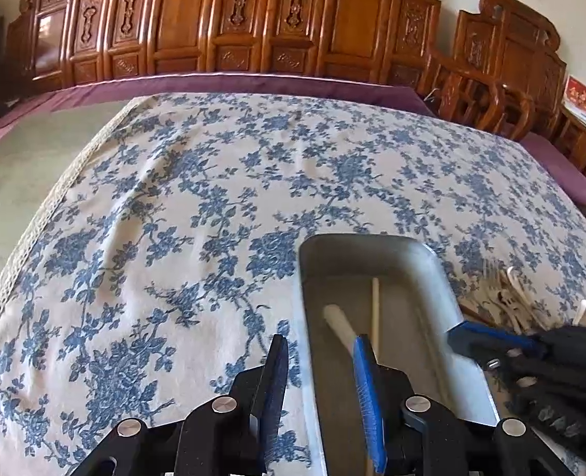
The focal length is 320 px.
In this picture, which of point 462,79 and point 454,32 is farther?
point 454,32

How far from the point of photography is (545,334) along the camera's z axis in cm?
14.0

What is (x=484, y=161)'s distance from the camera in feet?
1.805

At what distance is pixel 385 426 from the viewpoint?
0.070m

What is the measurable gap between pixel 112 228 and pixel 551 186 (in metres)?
0.827

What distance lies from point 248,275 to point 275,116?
1.207 feet

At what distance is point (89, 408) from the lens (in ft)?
0.597

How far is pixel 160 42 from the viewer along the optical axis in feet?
3.491

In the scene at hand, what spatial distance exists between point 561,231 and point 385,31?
1.064m

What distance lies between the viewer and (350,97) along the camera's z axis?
39.68 inches

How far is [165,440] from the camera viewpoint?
0.068 m

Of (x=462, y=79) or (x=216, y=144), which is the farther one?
(x=462, y=79)

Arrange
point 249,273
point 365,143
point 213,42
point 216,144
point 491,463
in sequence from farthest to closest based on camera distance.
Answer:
point 213,42, point 365,143, point 216,144, point 249,273, point 491,463

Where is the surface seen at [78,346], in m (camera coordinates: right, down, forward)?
(-0.186, 0.086, 0.216)

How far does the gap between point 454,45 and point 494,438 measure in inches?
60.04

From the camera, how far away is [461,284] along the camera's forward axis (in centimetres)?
30.6

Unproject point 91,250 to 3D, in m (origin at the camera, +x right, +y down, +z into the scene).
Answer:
(-0.217, 0.009, 0.294)

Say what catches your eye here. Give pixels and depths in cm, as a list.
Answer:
- grey metal tray (432, 270): 25.7 cm
- wooden chopstick (375, 312): 26.9 cm
- white spoon (339, 322): 25.3 cm
